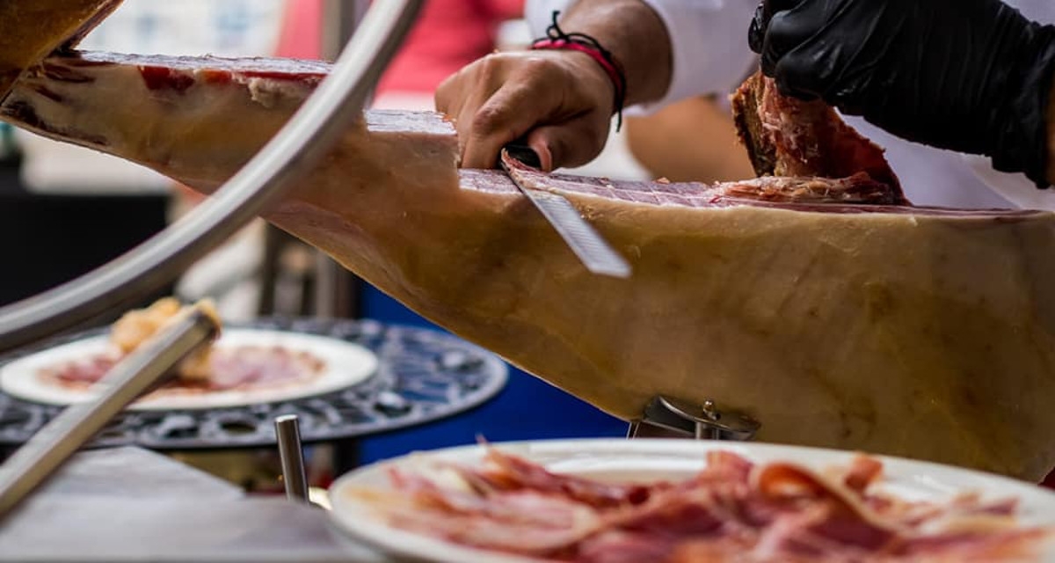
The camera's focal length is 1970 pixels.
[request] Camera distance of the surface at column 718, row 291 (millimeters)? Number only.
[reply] 1104
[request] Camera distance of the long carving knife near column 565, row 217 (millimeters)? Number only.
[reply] 1053
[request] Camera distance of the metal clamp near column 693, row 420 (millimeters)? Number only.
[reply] 1115
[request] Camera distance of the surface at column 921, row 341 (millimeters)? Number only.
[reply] 1106
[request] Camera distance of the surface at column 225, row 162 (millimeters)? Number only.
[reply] 1106
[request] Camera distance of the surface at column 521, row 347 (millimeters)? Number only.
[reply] 1131
